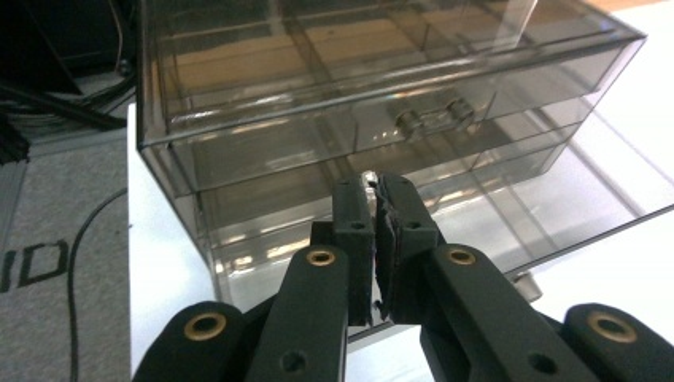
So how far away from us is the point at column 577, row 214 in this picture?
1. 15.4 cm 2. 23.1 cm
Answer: 2
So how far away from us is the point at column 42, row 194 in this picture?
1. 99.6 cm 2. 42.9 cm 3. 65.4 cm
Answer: 1
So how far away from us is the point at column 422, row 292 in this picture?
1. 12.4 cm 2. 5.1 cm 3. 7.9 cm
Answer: 3
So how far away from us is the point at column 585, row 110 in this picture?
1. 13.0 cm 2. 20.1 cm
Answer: 2
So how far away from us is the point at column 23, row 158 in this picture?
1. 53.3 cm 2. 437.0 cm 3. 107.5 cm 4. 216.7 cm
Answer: 3
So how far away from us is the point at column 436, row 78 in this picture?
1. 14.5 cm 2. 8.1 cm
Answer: 1
